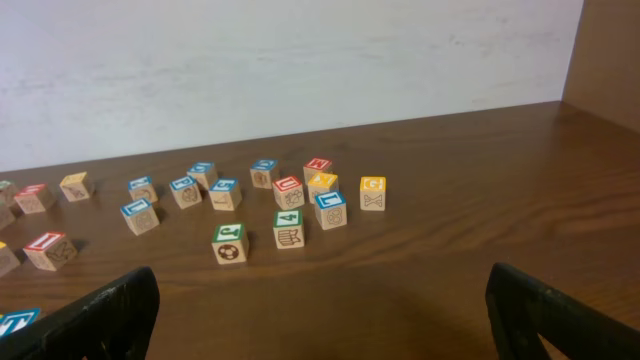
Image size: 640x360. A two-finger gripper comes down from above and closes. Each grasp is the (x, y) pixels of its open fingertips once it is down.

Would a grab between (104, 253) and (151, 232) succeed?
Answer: No

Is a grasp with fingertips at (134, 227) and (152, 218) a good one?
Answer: No

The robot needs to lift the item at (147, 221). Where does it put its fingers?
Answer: [[121, 232], [164, 213]]

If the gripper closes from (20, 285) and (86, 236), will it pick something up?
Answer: Yes

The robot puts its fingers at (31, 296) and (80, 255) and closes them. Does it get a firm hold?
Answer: No

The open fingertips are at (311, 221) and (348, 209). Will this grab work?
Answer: Yes

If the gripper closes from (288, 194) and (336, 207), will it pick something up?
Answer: No

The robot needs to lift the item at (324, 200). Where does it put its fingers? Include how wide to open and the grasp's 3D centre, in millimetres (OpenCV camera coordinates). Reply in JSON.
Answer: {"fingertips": [[308, 221], [352, 211]], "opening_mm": 54, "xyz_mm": [17, 45, 384]}

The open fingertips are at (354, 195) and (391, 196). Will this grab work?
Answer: Yes

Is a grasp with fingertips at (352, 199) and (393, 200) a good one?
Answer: Yes

